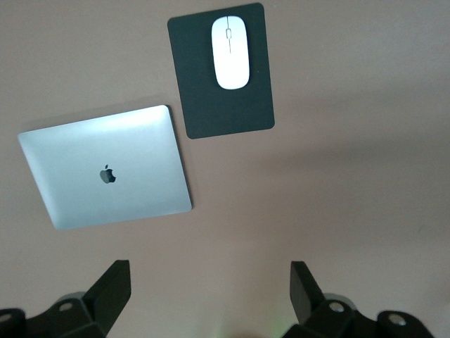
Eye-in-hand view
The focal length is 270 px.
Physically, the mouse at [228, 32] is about 0.11 m in length.
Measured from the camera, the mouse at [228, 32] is 0.44 m away.
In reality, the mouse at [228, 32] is 0.06 m wide.
